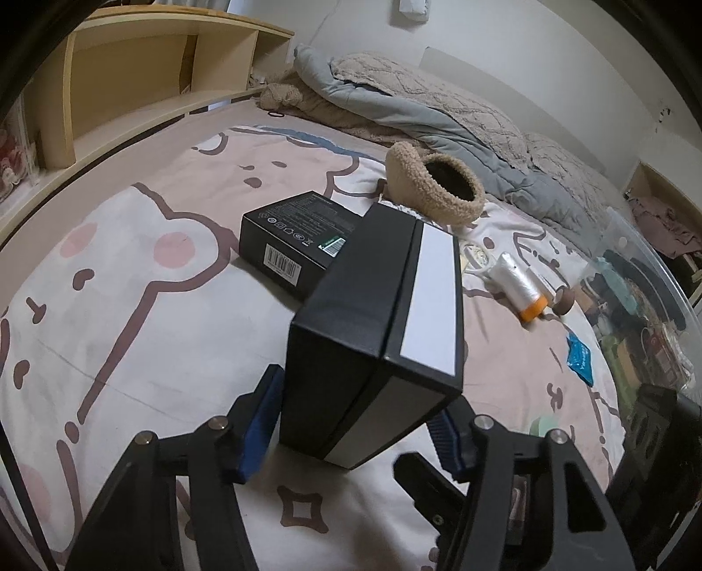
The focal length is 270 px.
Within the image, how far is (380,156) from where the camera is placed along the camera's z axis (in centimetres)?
57.6

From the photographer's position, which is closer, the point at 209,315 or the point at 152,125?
the point at 209,315

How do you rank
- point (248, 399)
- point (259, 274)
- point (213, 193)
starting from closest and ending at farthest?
point (248, 399)
point (259, 274)
point (213, 193)

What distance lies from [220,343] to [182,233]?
0.407ft

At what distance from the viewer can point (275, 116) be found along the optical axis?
0.59 metres

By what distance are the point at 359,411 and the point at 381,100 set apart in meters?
0.75

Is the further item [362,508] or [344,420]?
[362,508]

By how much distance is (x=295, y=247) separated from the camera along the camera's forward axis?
19.0 cm

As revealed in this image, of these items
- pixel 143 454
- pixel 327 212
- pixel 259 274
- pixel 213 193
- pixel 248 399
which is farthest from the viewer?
pixel 213 193

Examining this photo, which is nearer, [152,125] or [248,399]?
[248,399]

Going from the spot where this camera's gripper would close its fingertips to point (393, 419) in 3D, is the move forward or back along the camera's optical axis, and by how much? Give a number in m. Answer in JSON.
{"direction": "back", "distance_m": 0.048}

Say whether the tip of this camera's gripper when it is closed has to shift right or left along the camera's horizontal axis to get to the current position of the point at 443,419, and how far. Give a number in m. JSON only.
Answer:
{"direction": "right", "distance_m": 0.033}

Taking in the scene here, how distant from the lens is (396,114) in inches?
23.24

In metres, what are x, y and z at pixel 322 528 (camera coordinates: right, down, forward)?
(-0.014, 0.120, 0.105)

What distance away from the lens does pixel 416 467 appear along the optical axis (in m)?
0.10

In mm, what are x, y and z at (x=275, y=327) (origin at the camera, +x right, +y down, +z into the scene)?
(-53, 18, 190)

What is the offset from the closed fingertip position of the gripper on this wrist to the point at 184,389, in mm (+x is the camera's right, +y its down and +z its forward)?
(-98, 18, 2)

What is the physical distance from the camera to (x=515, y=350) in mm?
248

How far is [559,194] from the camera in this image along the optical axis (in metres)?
0.64

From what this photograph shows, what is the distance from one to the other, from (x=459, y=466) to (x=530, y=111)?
55.52 inches

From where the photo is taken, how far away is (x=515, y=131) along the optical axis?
617 millimetres

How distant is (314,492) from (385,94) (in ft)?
2.72

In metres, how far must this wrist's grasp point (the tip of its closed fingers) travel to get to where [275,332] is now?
0.08

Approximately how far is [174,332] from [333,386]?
134mm

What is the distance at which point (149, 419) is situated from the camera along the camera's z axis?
0.363ft

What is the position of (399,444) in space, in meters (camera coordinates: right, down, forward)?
(0.033, 0.093, 0.155)

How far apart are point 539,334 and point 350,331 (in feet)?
1.07
